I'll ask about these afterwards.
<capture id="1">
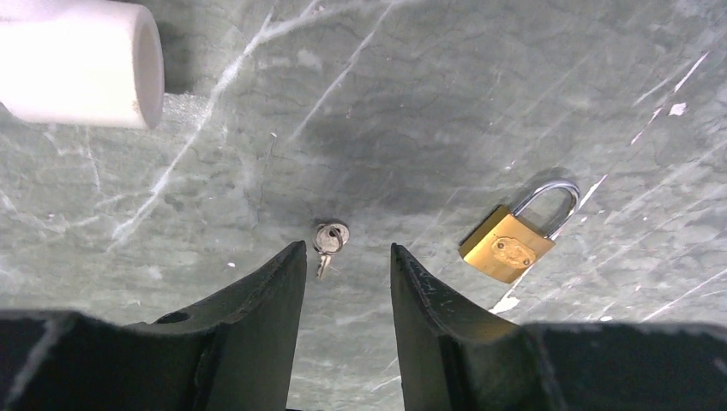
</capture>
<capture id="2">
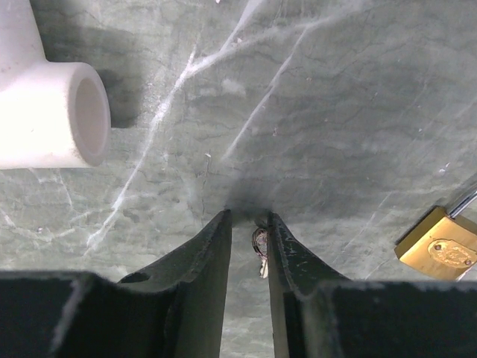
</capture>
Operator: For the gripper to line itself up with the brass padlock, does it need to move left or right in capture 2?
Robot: Right
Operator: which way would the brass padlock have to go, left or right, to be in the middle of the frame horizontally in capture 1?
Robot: Left
